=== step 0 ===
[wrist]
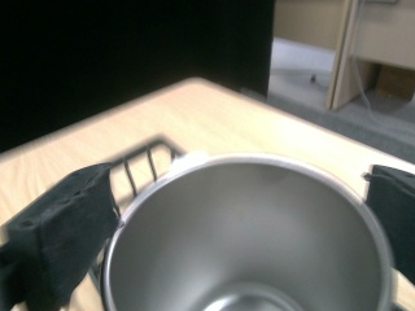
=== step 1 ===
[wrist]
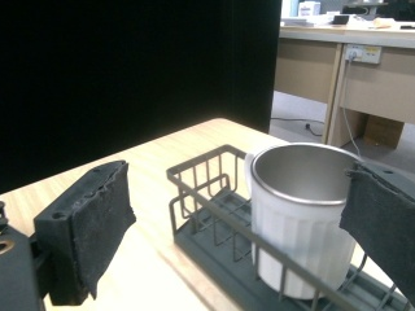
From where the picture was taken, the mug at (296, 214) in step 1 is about 0.18 meters away.
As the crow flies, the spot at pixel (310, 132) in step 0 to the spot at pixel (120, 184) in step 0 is 0.26 meters.
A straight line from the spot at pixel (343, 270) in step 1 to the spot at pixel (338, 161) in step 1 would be 0.08 meters long.
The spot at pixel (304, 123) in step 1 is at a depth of 2.27 meters.
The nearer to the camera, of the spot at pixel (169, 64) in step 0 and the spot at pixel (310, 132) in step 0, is the spot at pixel (310, 132) in step 0.
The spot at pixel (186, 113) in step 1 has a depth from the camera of 1.33 meters.
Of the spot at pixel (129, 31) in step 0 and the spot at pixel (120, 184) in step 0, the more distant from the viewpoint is the spot at pixel (129, 31) in step 0.
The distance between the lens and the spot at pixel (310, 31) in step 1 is 1.62 meters.
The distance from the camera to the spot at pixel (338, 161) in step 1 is 0.23 meters.
